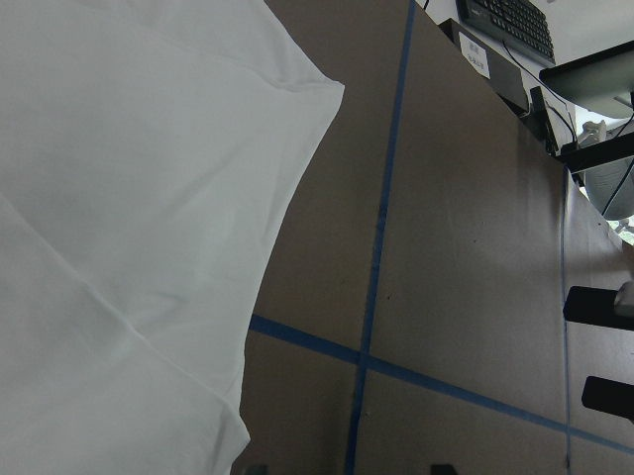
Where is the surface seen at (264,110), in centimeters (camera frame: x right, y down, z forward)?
(-3.8, -9.3, 32.8)

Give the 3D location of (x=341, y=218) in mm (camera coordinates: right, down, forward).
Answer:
(19, -18, 369)

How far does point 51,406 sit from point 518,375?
18.88 inches

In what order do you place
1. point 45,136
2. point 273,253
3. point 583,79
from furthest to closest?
point 583,79
point 273,253
point 45,136

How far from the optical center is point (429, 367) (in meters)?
0.412

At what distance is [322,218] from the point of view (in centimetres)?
35.5

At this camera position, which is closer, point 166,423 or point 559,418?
point 166,423

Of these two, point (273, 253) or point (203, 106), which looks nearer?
point (203, 106)

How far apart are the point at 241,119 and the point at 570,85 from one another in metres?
0.584

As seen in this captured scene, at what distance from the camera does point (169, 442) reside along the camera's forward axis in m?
0.236

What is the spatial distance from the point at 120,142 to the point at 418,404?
1.007 feet

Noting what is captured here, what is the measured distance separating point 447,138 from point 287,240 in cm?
27.6

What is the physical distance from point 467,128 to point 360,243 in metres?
0.263

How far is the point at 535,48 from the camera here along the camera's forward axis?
3.400 ft

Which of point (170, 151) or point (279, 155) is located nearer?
point (170, 151)

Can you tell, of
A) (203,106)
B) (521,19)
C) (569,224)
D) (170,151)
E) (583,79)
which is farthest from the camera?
(521,19)

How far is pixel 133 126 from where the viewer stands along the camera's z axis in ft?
0.852

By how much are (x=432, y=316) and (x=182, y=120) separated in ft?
0.923

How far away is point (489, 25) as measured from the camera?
885 millimetres

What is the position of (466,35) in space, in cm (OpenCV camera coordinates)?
(22.2, -30.7, 68.8)

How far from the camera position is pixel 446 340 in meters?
0.439

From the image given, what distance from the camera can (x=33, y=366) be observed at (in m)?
0.204

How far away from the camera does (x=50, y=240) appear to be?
0.219 m
